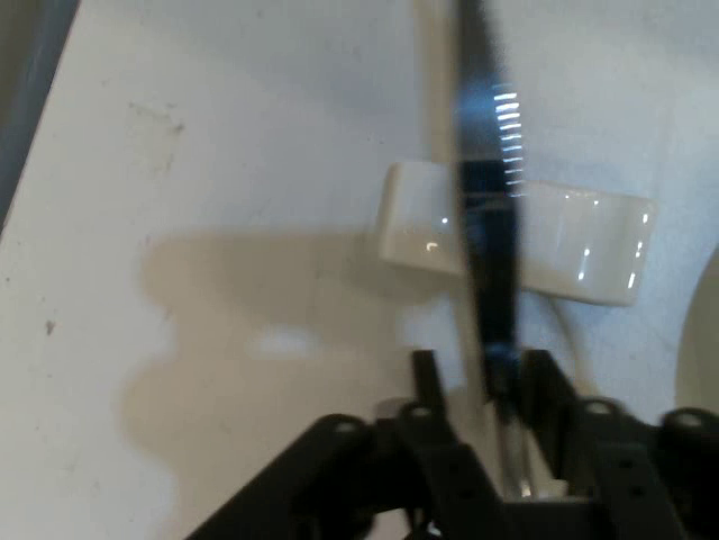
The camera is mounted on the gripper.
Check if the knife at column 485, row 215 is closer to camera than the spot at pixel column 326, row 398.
Yes.
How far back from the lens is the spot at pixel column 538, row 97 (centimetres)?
21.2 centimeters.
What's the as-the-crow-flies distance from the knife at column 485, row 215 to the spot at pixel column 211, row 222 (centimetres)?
10.3 centimeters.
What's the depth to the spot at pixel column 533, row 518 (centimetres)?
10.3 centimeters.
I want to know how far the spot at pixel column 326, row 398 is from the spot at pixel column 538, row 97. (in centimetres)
11.6 centimeters.
